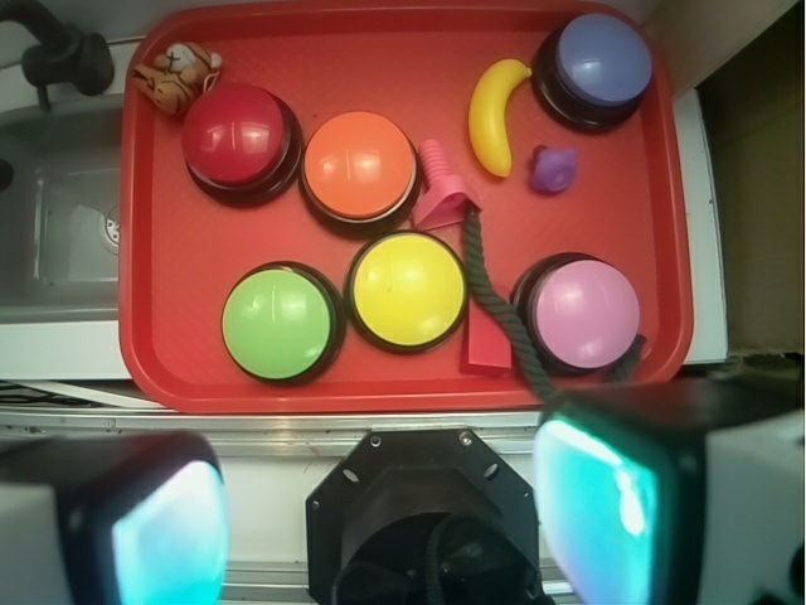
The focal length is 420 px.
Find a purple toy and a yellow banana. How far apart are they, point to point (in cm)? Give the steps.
Purple toy: at (553, 168), depth: about 28.0 cm
Yellow banana: at (494, 114), depth: about 28.5 cm
Offset in the image plane: about 5.6 cm
Depth offset = 28.5 - 28.0 = 0.5 cm
Straight-line distance = sqrt(offset in the image plane^2 + depth offset^2) = sqrt(5.6^2 + 0.5^2) = 5.6 cm
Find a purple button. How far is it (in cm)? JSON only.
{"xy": [595, 64], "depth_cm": 27.4}
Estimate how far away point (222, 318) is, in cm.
27.8
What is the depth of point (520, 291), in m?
0.29
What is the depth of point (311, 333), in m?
0.27
